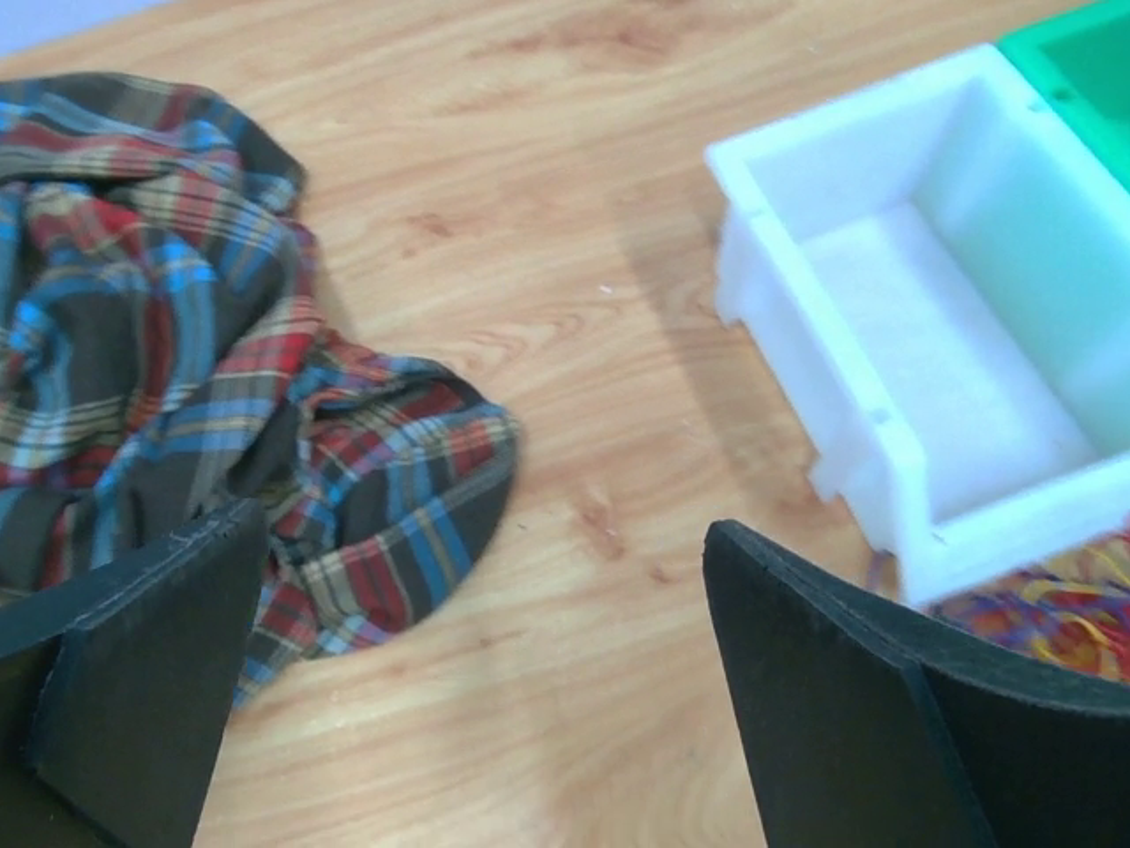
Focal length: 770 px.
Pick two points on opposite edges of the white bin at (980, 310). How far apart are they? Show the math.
Actual span ≈ 18.4 cm
Edge pixels: (883, 84), (1065, 548)
Span in the image = sqrt((1065 - 883)^2 + (548 - 84)^2) = 498 px
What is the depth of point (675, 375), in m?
0.346
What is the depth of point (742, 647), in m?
0.125
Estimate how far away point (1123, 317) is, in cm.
26.9
